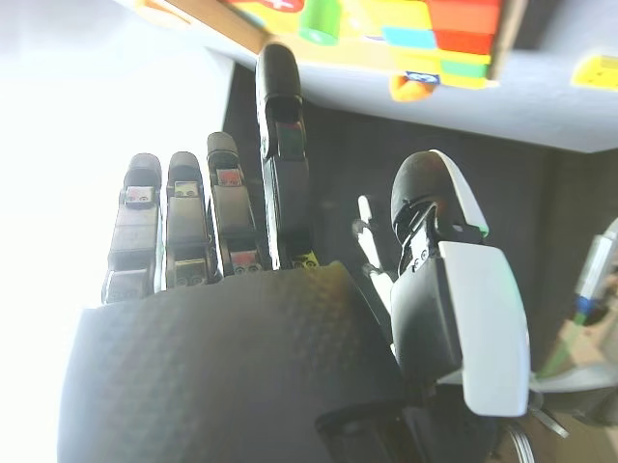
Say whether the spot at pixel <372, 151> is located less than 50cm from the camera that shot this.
no
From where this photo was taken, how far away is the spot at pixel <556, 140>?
49.7cm
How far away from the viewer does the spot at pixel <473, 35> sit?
15.5cm
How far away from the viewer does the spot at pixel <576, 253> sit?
81.3cm
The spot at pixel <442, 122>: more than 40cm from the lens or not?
yes
